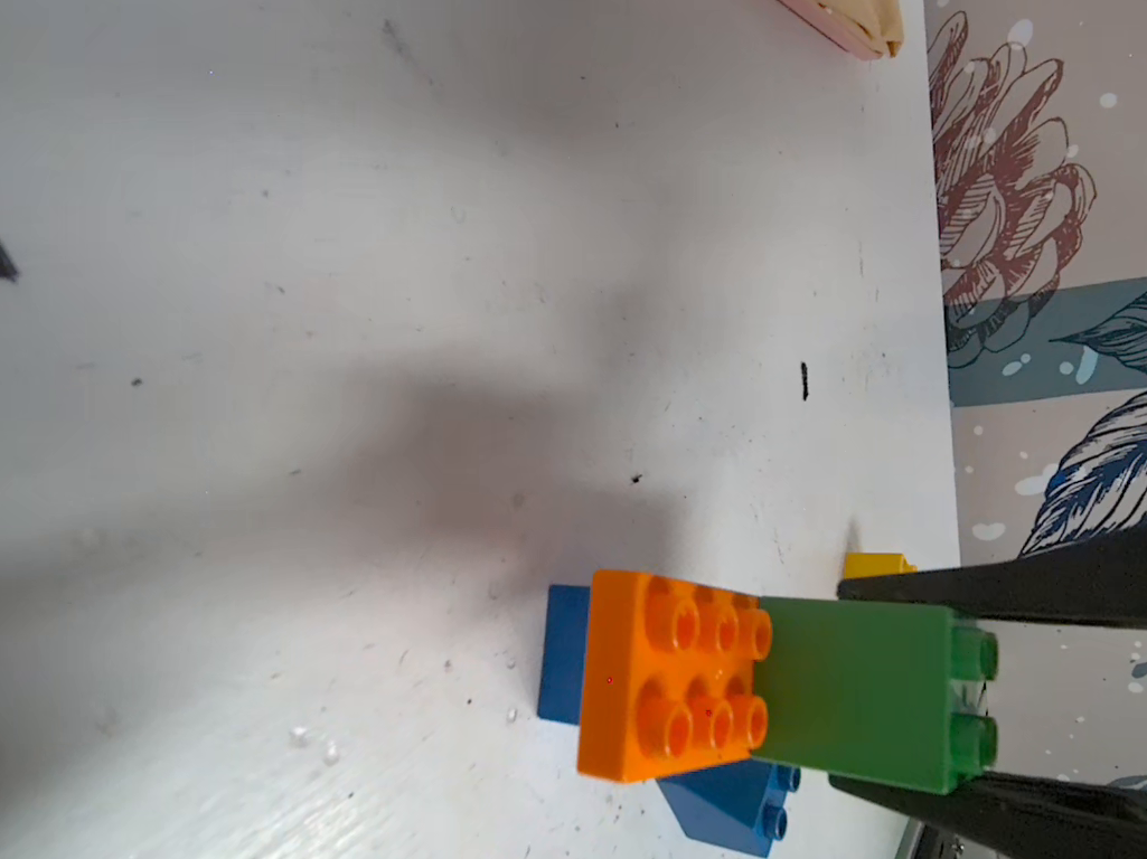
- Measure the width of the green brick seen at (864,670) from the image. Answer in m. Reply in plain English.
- To fit around the green brick seen at (864,670), the fingers should spread 0.038 m.
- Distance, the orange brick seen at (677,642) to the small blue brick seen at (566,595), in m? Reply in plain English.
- Taking depth into account, the orange brick seen at (677,642) and the small blue brick seen at (566,595) are 0.073 m apart.
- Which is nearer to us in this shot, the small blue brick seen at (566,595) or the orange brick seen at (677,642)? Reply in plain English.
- Looking at the small blue brick seen at (566,595) and the orange brick seen at (677,642), what sits nearer the lens is the orange brick.
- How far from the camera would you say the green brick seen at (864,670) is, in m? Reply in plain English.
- Along the camera's viewing axis, the green brick seen at (864,670) is 0.145 m out.
